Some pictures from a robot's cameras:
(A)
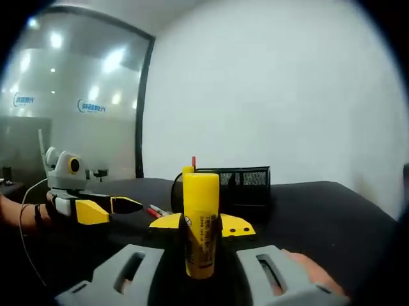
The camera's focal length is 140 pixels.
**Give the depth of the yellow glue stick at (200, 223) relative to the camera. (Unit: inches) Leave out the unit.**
3.8

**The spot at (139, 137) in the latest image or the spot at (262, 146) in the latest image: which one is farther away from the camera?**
spot at (139, 137) in the latest image

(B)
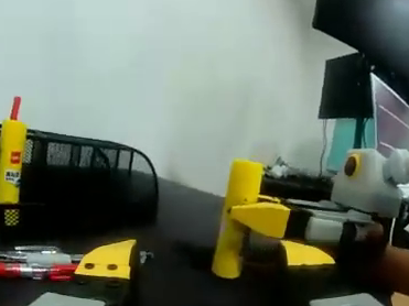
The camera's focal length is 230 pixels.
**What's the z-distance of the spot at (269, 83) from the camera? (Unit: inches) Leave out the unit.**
56.1

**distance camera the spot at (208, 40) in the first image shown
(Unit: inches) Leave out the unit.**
27.4

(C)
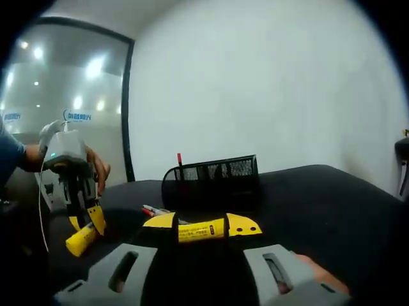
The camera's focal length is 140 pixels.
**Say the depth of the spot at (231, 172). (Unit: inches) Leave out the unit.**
12.3

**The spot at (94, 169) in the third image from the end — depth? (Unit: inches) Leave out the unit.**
27.7

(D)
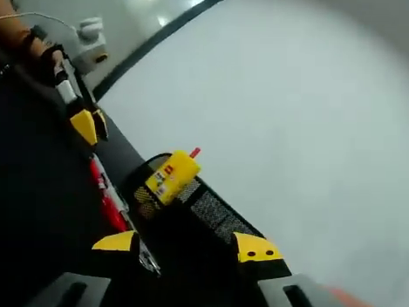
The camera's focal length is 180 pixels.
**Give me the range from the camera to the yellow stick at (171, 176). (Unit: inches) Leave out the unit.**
10.1

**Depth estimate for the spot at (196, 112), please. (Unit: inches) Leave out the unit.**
27.6

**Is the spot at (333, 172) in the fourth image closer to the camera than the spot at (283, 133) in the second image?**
Yes.

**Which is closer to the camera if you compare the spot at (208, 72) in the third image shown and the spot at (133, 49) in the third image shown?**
spot at (208, 72) in the third image shown

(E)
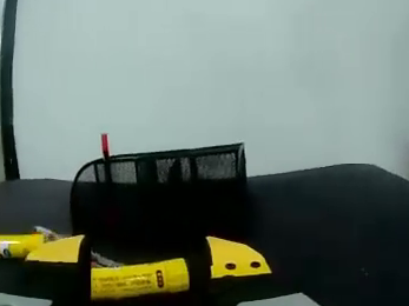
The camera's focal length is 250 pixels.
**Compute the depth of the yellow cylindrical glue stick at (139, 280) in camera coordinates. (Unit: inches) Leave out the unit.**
6.5

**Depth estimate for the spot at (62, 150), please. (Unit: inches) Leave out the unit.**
29.5

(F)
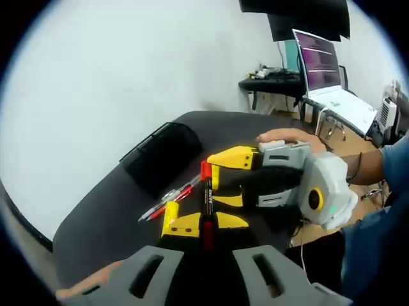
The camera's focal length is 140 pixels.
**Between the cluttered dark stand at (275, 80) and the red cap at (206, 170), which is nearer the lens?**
red cap

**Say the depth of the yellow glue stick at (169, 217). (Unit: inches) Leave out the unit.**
9.7

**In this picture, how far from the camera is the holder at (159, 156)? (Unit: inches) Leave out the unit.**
15.1

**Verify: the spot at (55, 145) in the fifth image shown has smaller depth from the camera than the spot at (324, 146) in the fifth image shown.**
No.

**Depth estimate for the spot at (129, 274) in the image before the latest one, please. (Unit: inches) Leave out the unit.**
6.5

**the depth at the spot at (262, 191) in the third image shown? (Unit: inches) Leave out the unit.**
12.6

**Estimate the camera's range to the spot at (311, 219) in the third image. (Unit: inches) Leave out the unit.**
5.2

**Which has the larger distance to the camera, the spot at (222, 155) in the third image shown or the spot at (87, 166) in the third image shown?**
spot at (222, 155) in the third image shown

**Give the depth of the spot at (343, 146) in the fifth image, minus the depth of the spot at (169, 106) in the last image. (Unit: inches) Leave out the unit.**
-6.3

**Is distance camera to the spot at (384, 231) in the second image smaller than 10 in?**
Yes.

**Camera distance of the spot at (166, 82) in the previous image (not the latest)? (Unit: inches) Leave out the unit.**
24.9

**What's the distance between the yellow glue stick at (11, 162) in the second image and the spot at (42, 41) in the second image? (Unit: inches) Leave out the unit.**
16.3

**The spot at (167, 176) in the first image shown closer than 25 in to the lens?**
No.

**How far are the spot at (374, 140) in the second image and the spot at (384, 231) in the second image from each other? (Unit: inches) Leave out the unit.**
11.7

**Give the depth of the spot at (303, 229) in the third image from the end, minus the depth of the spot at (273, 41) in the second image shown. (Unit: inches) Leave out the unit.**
-35.4

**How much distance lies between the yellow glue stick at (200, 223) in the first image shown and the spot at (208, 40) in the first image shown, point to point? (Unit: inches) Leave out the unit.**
40.1

